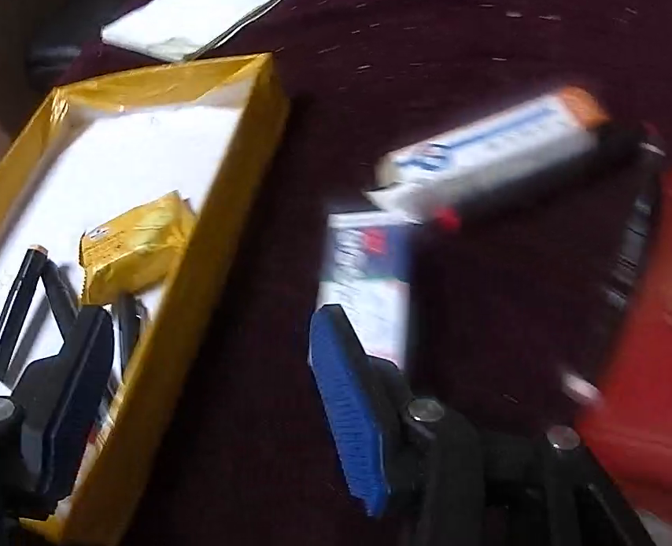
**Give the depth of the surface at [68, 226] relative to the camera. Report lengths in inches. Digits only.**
12.4

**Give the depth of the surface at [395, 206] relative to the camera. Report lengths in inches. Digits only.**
9.8

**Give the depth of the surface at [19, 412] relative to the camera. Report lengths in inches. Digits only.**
2.6

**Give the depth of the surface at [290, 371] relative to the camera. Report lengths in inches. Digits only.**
9.0

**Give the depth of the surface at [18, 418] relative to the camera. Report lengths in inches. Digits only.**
2.6

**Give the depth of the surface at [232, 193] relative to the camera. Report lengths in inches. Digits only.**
10.4

